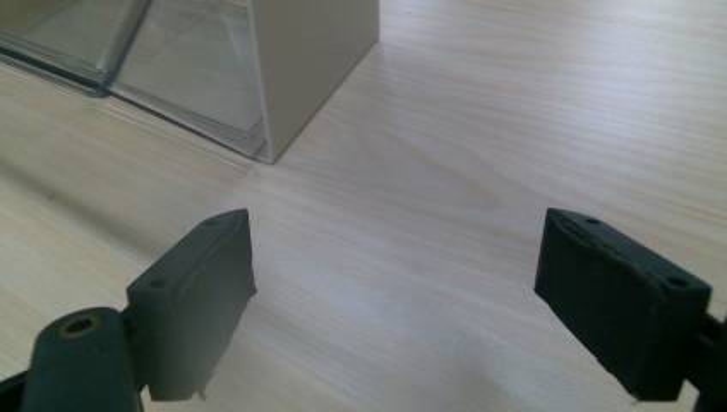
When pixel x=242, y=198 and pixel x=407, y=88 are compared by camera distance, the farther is pixel x=407, y=88.
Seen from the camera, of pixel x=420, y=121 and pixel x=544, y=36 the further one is pixel x=544, y=36.
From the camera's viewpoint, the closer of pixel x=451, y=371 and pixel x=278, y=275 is pixel x=451, y=371.
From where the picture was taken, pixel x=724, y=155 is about 0.184 meters away.
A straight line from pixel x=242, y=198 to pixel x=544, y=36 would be 0.220 meters long.
